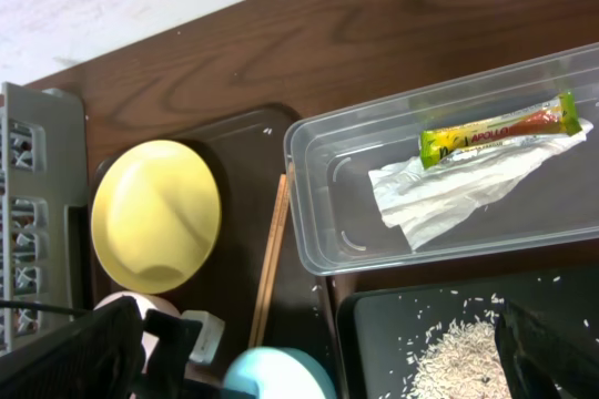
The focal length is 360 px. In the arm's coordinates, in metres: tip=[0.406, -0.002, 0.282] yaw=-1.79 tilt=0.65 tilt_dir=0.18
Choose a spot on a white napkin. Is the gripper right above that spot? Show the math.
White napkin: pixel (429, 198)
Spot straight below the gripper: (394, 276)
Gap right in the image ≈ 0.038 m
Gap up in the image ≈ 0.075 m
Image right, in the arm's axes = (cos(yaw), sin(yaw)) = (cos(-1.79), sin(-1.79)) = (-0.217, -0.976)
Image up, in the arm's axes = (-sin(yaw), cos(yaw)) = (0.976, -0.217)
Move = gap right × image right + gap up × image up = 0.038 × (-0.217, -0.976) + 0.075 × (0.976, -0.217) = (0.065, -0.053) m
New position = tip + move = (0.406, -0.002) + (0.065, -0.053) = (0.471, -0.055) m
Distance to move = √(0.065² + (-0.053)²) = 0.084 m
Lined up (within 0.02 m)? 0.084 ≥ 0.02, so no
